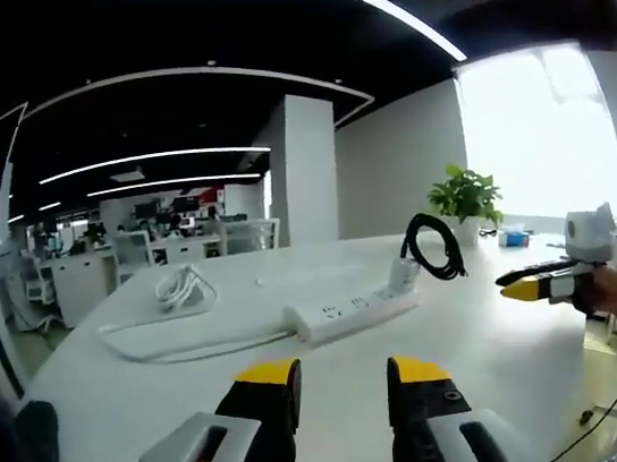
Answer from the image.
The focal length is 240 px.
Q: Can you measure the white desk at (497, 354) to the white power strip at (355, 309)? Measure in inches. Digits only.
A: 7.4
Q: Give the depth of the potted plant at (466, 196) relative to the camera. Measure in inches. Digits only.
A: 33.1
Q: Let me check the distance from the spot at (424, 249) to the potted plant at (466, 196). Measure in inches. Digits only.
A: 12.4
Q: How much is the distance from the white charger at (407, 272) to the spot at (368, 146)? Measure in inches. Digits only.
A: 133.7
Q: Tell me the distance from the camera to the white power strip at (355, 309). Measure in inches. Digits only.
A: 11.7
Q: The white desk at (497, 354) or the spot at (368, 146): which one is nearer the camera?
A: white desk at (497, 354)
